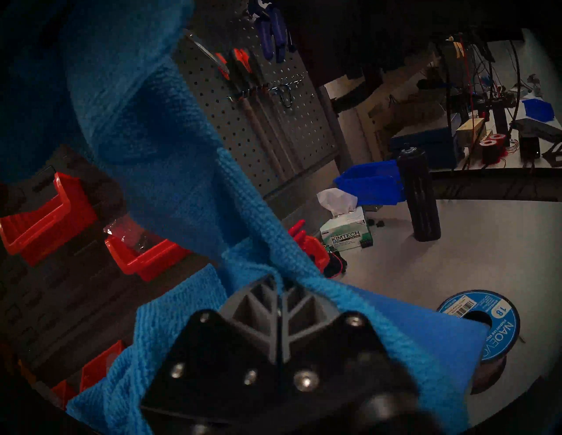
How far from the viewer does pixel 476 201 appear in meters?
0.467

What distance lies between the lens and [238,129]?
1.510ft

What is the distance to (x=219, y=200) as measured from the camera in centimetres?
11.8

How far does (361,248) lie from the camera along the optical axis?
0.532 metres

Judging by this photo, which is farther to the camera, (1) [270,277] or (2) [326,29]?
(2) [326,29]

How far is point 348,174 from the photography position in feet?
2.003

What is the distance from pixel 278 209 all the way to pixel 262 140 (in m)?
0.166

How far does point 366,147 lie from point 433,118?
0.289 metres

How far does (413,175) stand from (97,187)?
1.893 feet

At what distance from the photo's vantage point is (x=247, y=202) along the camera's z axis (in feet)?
0.353

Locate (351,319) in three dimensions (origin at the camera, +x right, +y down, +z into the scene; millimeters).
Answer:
(25, 36, 73)

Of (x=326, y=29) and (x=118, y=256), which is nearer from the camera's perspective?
(x=118, y=256)

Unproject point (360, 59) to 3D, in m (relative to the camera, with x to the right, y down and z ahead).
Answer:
(0.143, -0.284, 0.344)

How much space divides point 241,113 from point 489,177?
2.426 ft

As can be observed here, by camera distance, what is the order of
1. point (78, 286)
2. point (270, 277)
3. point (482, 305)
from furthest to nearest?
point (78, 286) > point (482, 305) > point (270, 277)

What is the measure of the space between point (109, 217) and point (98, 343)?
23.9 cm

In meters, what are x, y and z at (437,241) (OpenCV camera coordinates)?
(0.340, 0.051, 0.427)

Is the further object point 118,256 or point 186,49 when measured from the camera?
point 186,49

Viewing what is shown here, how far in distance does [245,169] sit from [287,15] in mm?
321

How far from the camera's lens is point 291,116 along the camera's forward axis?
53.2cm

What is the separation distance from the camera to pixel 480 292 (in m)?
0.209

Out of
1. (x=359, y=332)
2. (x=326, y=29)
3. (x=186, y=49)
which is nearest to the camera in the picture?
(x=359, y=332)

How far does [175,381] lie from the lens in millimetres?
50
